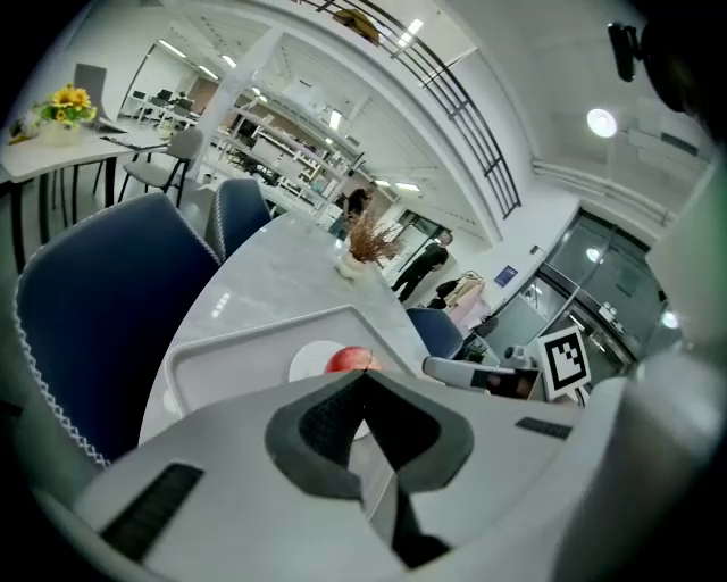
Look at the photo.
Prompt: Distance of point (273,159) from the lens? Answer in m. Tell me briefly.
Response: 1.76 m or so.

Prompt: What's the distance to point (471,196) from the camera position? Answer in m. Tell me briefly.
Response: That's 2.56 m.

Prompt: What distance is point (211,226) from the camera at? Answer in m. Tell me briefly.
Response: Somewhere near 0.34 m.

Prompt: Point (512,321) and point (485,260): which one is nearer to the camera? Tell me briefly.
Response: Point (512,321), by the look of it.

Prompt: What's the camera depth reading for point (476,221)? Answer in m. Tell me briefly.
Response: 3.03 m or so.

Prompt: What depth would a depth sensor at the camera report for point (302,274)? Answer in m. Tell me briefly.
Response: I'd estimate 0.45 m.

Prompt: Q: distance between point (512,321) and point (211,226)? Answer in m. Tell me briefly.
Response: About 4.16 m.

